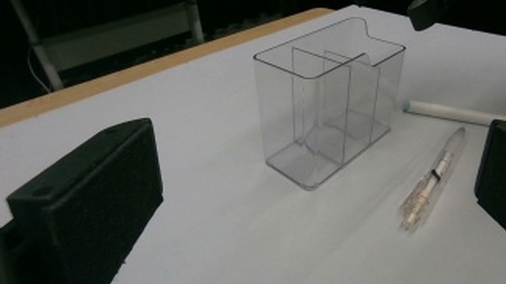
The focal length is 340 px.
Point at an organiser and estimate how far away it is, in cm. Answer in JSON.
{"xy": [329, 101], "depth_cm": 24.2}
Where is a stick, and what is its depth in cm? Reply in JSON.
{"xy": [480, 115], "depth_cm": 34.2}
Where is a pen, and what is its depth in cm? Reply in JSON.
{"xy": [433, 183], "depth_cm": 27.4}
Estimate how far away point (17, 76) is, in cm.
154.9
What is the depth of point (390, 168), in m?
0.300
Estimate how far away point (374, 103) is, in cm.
29.3
